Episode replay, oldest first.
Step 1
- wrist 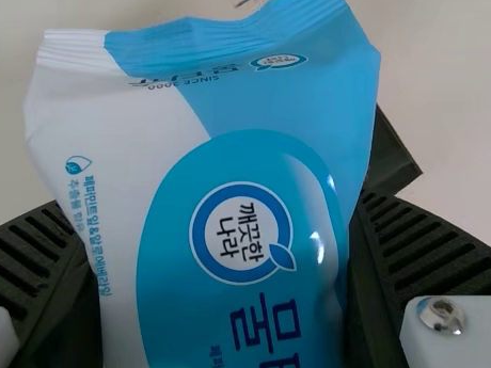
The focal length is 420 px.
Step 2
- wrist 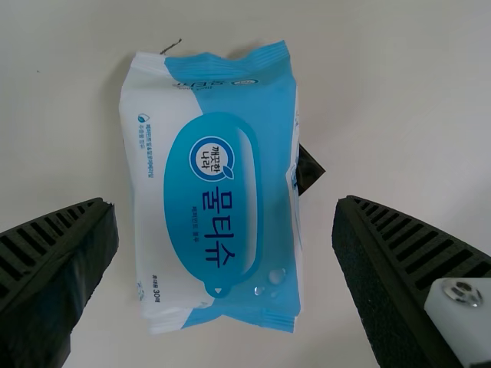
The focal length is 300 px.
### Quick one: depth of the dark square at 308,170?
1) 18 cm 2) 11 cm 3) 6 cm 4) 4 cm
1) 18 cm

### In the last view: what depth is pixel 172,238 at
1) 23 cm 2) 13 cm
2) 13 cm

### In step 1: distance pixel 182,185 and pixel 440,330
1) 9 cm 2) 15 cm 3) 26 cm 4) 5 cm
4) 5 cm

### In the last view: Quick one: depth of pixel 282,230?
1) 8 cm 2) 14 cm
2) 14 cm

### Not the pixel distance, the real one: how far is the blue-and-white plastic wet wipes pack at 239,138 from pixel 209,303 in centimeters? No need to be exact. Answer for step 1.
3 cm.

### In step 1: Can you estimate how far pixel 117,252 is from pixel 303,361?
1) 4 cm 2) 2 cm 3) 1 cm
1) 4 cm

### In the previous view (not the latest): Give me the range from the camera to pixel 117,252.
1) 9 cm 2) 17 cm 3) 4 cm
1) 9 cm

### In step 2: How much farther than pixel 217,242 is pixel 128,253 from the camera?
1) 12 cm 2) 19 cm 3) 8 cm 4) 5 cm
4) 5 cm

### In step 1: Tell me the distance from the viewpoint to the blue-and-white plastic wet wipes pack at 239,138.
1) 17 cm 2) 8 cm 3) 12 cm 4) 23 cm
2) 8 cm

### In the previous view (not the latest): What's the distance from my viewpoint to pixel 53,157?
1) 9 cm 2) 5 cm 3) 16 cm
1) 9 cm

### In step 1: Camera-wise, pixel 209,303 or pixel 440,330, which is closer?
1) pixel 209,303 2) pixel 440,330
2) pixel 440,330

